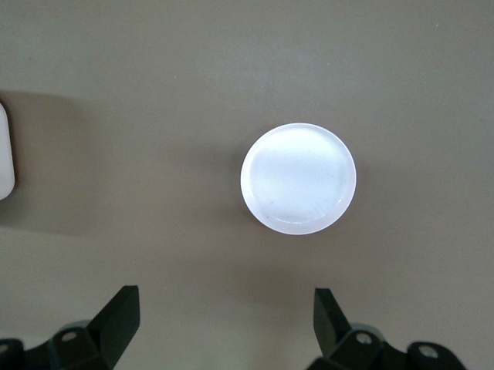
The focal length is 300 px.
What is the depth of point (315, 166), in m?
0.49
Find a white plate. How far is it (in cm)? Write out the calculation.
Location: (299, 173)
Endpoints: (241, 179), (356, 179)
Apparent size = 356 - 241 = 115 px
True size ≈ 18.5 cm
Depth = focal length · true size / apparent size = 300 · 18.5 / 115 = 48.3 cm
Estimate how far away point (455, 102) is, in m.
0.45
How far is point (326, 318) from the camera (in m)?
0.12
